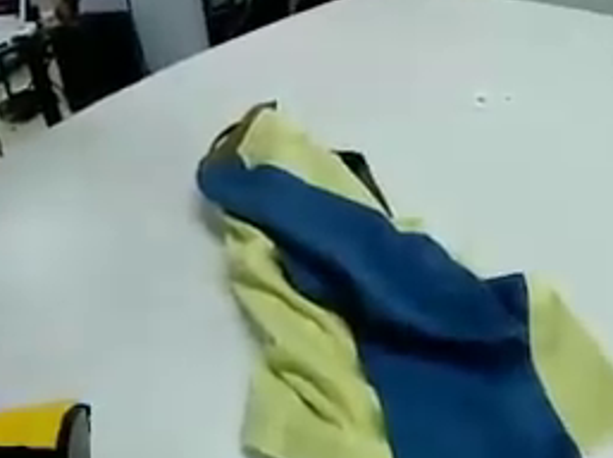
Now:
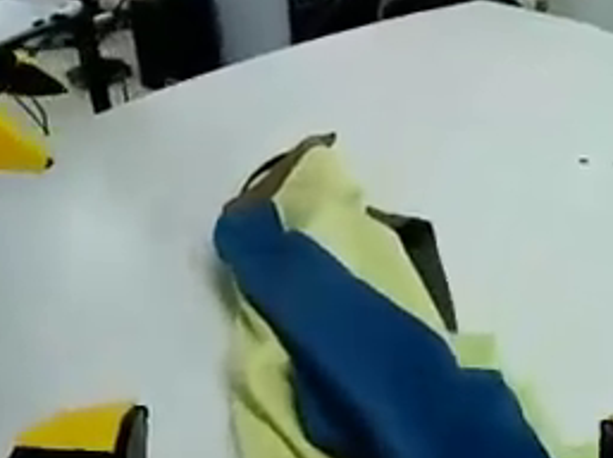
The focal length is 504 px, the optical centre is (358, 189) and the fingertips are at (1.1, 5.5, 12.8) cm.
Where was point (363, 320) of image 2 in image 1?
[324, 211]
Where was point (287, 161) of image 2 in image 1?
[241, 125]
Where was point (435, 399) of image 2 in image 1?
[385, 251]
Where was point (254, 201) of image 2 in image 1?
[222, 155]
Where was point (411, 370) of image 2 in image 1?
[365, 237]
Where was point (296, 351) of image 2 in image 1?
[279, 238]
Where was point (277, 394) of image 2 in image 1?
[271, 270]
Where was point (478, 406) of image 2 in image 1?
[417, 252]
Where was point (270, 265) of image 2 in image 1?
[247, 190]
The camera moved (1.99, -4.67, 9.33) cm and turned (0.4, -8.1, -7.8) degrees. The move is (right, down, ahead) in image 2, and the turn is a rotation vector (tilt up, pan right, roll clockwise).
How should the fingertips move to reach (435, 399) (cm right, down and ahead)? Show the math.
Same point in image 1: (385, 251)
Lens distortion: too large to triangulate
Depth by eye: about 20.0 cm
Right of the camera: about 3.3 cm
Down from the camera: about 9.0 cm
Offset = (right, down, depth) - fingertips = (3.3, 9.0, 20.0) - (1.1, 5.5, 12.8) = (2.2, 3.5, 7.2) cm
Between the fingers? no
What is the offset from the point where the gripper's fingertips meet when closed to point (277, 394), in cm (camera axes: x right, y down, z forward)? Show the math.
Same point in image 1: (271, 270)
Lens distortion: too large to triangulate
Depth by eye: about 21.3 cm
Right of the camera: about -3.6 cm
Down from the camera: about 9.3 cm
Offset = (right, down, depth) - fingertips = (-3.6, 9.3, 21.3) - (1.1, 5.5, 12.8) = (-4.7, 3.8, 8.5) cm
Between the fingers? no
